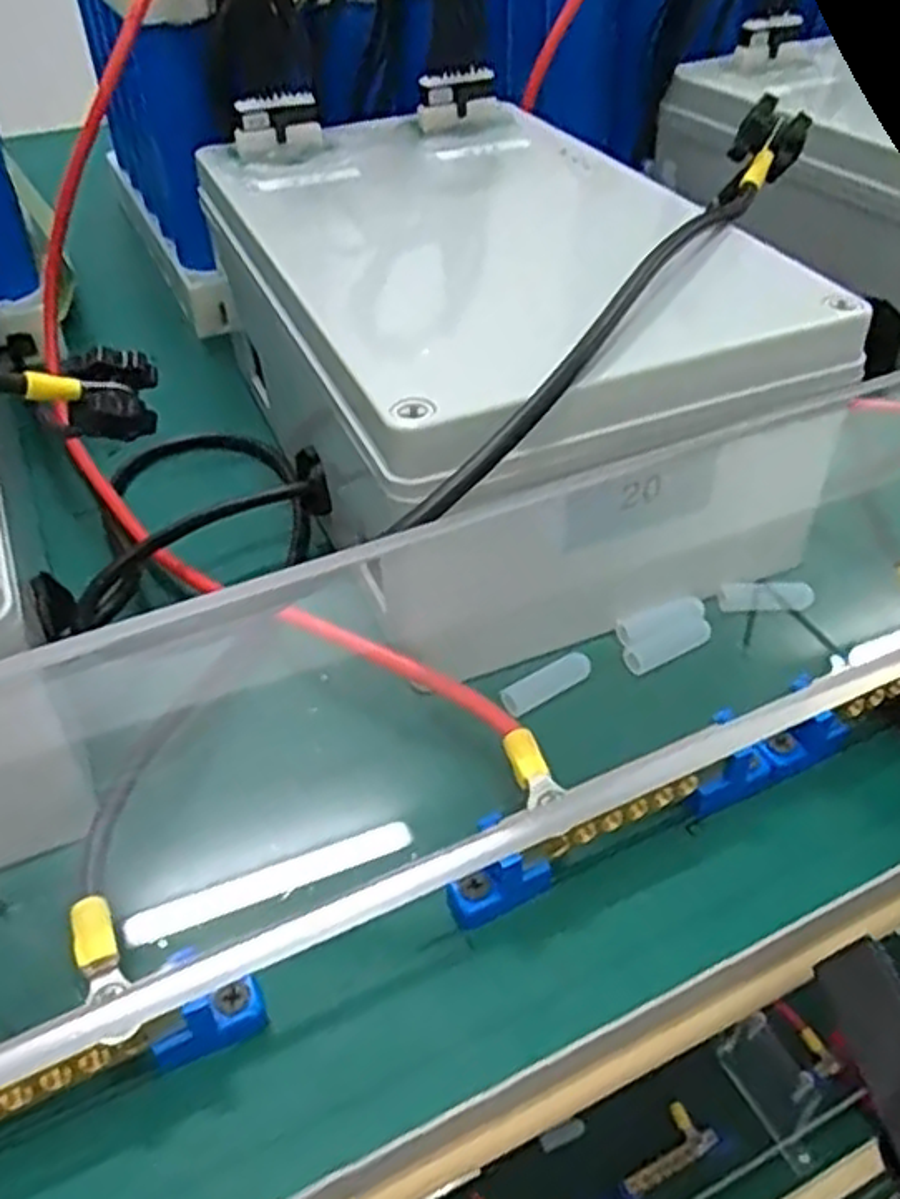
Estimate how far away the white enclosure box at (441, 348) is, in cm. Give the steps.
Edges: (232, 332), (868, 332)
Real span: about 24.0 cm
Span in pixels = 868 - 232 = 636 px
Focal length: about 930 px
Distance from the camera = focal length * real span / span in pixels = 930 * 24.0 / 636 = 35.1 cm
